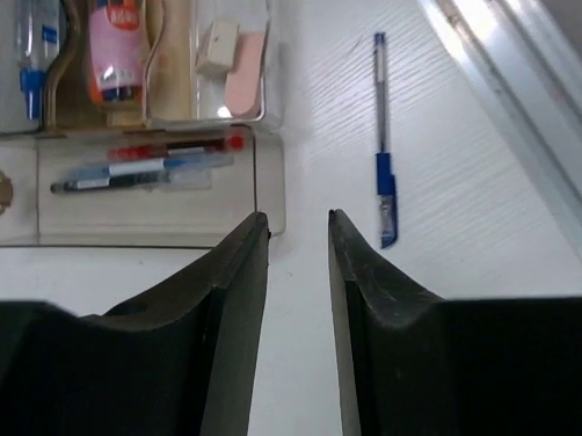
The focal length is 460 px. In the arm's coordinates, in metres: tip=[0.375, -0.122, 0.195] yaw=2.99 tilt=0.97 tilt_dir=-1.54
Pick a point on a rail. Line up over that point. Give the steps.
Rail: at (522, 53)
Spot straight below the gripper: (370, 205)
Gap right in the image ~ 0.104 m
Gap up in the image ~ 0.102 m
Image right, in the arm's axes = (cos(yaw), sin(yaw)) = (cos(2.99), sin(2.99)) = (-0.989, 0.151)
Image up, in the arm's axes = (-sin(yaw), cos(yaw)) = (-0.151, -0.989)
Move = gap right * image right + gap up * image up = 0.104 * (-0.989, 0.151) + 0.102 * (-0.151, -0.989) = (-0.118, -0.085) m
New position = tip + move = (0.375, -0.122) + (-0.118, -0.085) = (0.257, -0.207) m
Length of the move = sqrt((-0.118)**2 + (-0.085)**2) = 0.145 m
Lined up before the move (within 0.02 m)? 0.145 >= 0.02, so no
